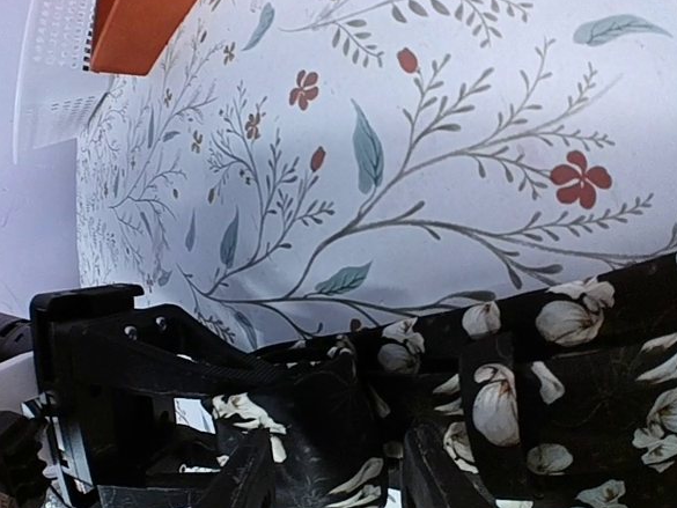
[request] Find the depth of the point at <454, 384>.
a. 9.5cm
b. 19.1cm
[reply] a
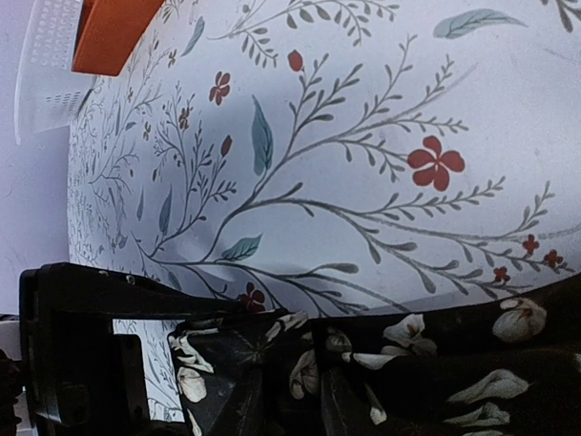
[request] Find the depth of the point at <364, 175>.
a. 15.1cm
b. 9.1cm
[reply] b
